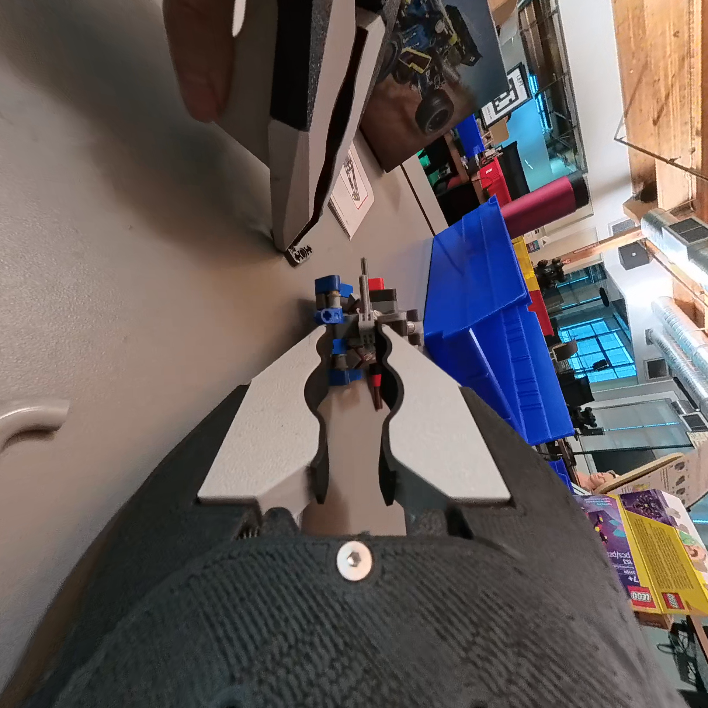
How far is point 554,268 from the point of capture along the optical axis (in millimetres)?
2117

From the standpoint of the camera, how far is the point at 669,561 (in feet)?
1.155

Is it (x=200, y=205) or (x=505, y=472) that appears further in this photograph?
(x=200, y=205)

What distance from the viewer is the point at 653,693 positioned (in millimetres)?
40

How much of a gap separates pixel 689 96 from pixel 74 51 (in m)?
6.692

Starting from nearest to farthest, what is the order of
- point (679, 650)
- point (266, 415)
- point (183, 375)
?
point (266, 415) < point (183, 375) < point (679, 650)

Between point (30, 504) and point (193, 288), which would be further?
point (193, 288)

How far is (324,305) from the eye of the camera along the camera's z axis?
153 mm

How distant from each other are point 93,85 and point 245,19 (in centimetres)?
5.9

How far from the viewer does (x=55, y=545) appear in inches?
2.76

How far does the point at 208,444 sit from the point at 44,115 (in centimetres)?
11.4

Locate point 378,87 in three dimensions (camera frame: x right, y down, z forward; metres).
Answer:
(0.025, -0.271, 0.302)

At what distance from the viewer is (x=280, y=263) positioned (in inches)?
6.46

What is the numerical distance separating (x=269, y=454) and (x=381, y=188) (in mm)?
348

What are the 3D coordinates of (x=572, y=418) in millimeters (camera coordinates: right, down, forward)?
(2055, 604, 2789)

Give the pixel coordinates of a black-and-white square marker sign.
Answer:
(505, 96)

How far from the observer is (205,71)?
0.109 meters

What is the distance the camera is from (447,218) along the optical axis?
1.765 meters
